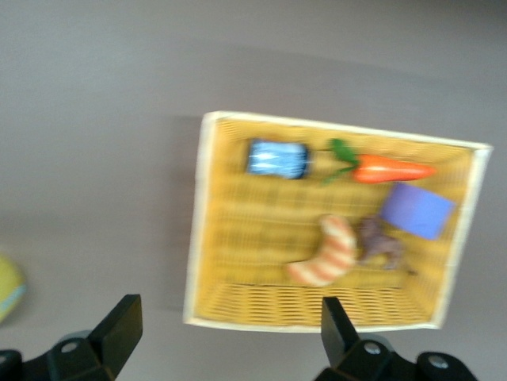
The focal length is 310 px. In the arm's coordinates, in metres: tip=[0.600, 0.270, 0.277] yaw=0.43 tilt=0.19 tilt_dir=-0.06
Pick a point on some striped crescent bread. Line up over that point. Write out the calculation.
Striped crescent bread: pixel (329, 254)
Spot straight below the gripper: (214, 201)
Offset right in the picture ≈ 0.167 m
Offset up in the picture ≈ -0.093 m
Picture right, in the arm's axes = (cos(yaw), sin(yaw)) = (cos(0.43), sin(0.43)) = (0.909, 0.417)
Picture up, in the arm's axes = (-sin(yaw), cos(yaw)) = (-0.417, 0.909)
Move = offset right * picture right + offset up * picture up = 0.167 * (0.909, 0.417) + (-0.093) * (-0.417, 0.909) = (0.191, -0.015) m
Goal = tip + move = (0.600, 0.270) + (0.191, -0.015) = (0.791, 0.255) m
Distance to move = sqrt(0.191^2 + (-0.015)^2) = 0.192 m
Lined up before the move (within 0.02 m)? 0.192 >= 0.02, so no
